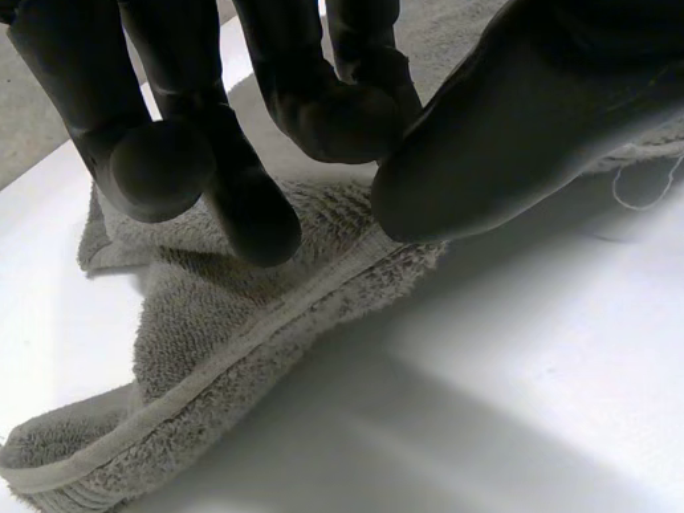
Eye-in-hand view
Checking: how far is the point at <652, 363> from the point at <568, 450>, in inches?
1.5 inches.
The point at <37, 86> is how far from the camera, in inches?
25.0 inches.
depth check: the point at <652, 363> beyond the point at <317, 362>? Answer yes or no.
No.
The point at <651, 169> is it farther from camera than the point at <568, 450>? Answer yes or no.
Yes.
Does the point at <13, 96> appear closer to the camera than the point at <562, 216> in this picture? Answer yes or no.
No.
